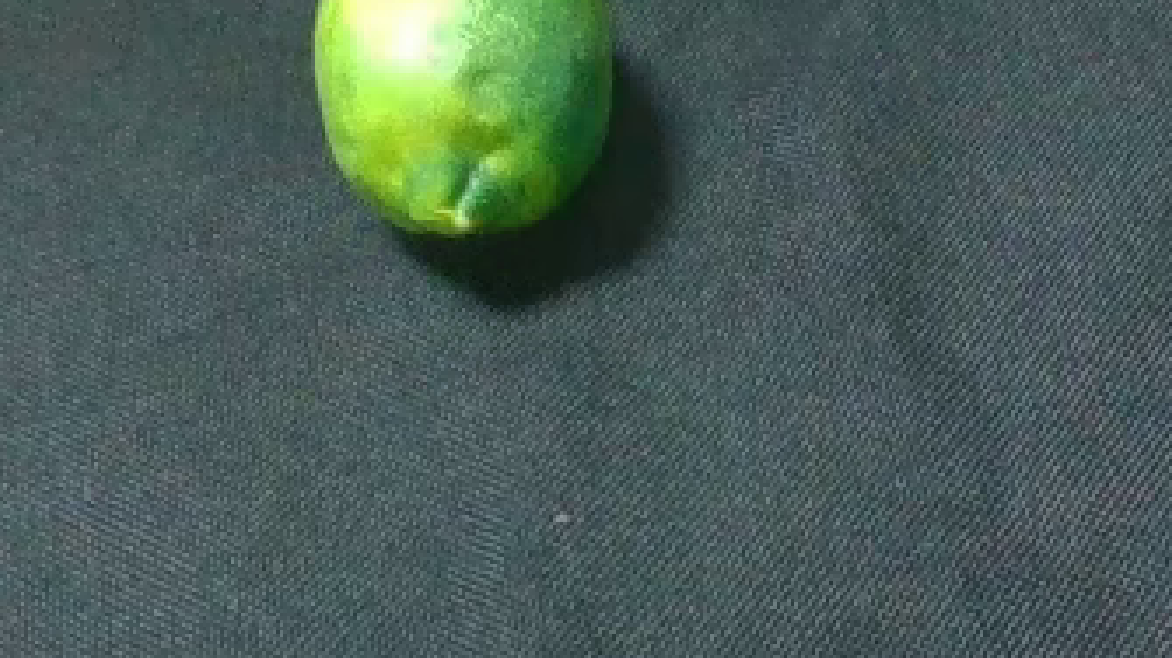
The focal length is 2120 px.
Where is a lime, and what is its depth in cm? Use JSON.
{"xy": [460, 12], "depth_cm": 43.0}
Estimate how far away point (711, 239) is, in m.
0.47
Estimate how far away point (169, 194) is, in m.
0.49
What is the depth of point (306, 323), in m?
0.46
